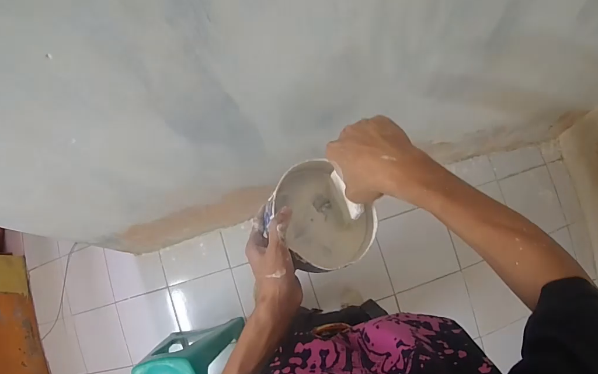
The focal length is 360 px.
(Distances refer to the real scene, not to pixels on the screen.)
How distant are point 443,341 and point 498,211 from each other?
152 mm

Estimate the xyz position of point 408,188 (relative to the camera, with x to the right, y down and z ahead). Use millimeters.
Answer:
(97, 0, 309)

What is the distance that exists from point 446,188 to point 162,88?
1.366ft

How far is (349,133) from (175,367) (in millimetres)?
840

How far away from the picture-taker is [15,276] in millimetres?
1308

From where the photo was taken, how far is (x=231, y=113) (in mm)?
638

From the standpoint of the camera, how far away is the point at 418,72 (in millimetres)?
661

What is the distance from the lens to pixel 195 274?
141.1 centimetres

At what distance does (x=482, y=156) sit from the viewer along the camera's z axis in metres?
1.385

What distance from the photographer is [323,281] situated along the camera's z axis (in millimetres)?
1369

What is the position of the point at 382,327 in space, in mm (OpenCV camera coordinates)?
(92, 153, 368)

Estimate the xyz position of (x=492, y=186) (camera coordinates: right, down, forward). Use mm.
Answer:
(835, -23, 1400)

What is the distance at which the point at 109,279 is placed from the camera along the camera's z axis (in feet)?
4.560

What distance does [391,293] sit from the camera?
1.288m

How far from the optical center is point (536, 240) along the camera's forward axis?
28.2cm

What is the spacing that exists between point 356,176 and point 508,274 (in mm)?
177
